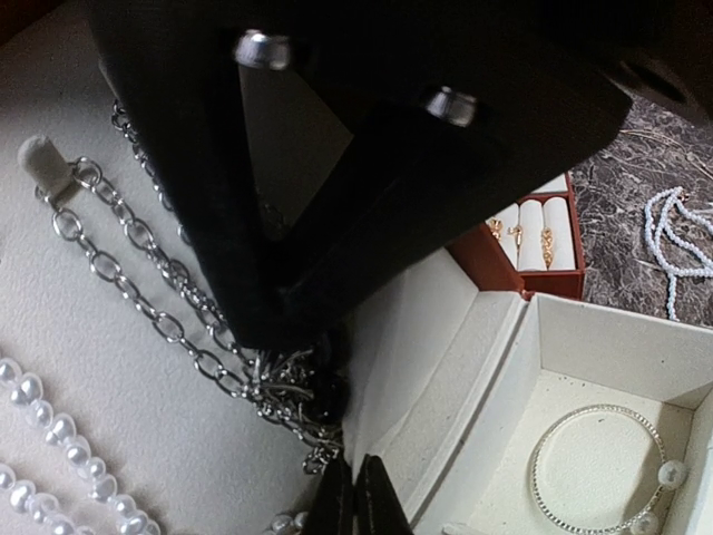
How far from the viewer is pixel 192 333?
8.7 cm

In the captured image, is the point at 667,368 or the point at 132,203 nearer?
the point at 132,203

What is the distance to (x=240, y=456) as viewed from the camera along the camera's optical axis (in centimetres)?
8.7

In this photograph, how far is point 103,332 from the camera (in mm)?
74

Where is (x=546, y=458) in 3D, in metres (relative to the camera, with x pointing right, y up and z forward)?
(0.080, -0.076, 0.126)

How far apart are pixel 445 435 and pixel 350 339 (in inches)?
1.65

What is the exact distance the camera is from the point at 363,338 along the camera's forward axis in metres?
0.10

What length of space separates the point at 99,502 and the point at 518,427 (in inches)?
5.88

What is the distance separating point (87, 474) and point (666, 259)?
264 millimetres

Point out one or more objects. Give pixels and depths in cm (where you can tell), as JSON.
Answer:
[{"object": "peg", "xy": [39, 161], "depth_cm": 6.7}, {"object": "bangle", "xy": [596, 468]}, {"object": "chain", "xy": [134, 240]}]

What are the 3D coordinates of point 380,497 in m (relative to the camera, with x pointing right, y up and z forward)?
(0.007, -0.048, 0.070)

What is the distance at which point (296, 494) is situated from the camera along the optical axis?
0.313 feet

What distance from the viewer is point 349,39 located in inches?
1.35

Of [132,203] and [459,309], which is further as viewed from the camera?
[459,309]

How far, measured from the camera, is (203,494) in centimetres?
8.0

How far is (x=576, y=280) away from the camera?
16.5 centimetres

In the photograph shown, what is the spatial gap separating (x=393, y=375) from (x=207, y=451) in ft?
0.19
